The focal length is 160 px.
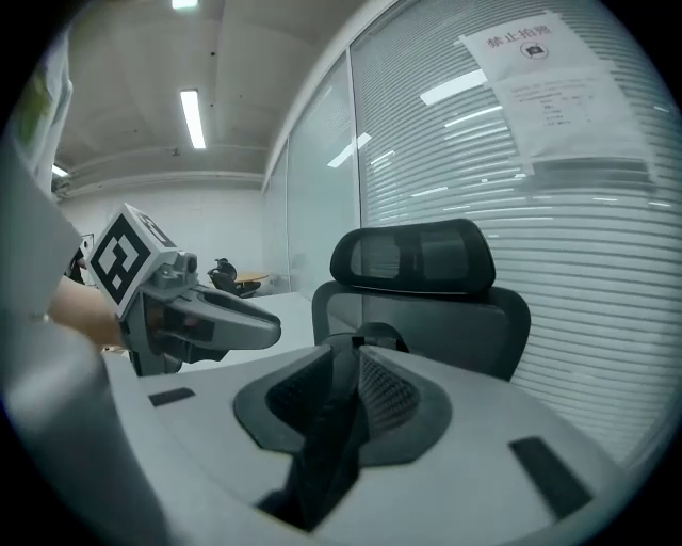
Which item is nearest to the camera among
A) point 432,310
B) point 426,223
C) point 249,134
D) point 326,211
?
point 432,310

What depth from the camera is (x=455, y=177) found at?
31.7cm

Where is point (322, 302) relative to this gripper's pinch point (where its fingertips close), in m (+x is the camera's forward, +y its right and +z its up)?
(0.361, -0.057, -0.045)

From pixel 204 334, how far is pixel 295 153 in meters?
1.643

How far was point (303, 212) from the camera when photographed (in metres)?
1.140

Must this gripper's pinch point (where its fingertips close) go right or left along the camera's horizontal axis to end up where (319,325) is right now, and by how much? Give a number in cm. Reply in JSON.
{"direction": "left", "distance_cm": 6.6}

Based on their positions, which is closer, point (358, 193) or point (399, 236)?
point (399, 236)

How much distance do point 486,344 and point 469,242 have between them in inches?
8.13

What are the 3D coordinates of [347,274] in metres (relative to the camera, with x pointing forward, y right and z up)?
(0.405, 0.010, -0.013)

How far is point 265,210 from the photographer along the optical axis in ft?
9.186

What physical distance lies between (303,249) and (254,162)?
330.5 centimetres

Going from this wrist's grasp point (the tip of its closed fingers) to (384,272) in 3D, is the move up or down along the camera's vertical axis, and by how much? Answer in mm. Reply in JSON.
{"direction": "up", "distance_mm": 45}

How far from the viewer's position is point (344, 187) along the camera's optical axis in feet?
2.258

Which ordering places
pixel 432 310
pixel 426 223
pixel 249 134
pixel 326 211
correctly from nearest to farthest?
pixel 432 310 → pixel 426 223 → pixel 326 211 → pixel 249 134

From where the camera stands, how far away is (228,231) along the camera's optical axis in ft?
10.403

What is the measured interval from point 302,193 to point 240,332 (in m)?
1.221

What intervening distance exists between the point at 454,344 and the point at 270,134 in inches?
149.30

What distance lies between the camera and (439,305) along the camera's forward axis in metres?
0.307

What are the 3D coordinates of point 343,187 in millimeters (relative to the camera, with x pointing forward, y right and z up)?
(696, -1, 382)

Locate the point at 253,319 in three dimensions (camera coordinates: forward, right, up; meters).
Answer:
(0.131, -0.082, -0.046)

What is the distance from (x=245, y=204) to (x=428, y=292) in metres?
4.199

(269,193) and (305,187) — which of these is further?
(269,193)

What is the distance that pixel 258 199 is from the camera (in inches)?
134.02

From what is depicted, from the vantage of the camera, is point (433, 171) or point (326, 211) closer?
point (433, 171)

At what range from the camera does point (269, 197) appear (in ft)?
8.000

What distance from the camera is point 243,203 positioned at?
3266mm

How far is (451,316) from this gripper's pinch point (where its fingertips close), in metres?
0.298
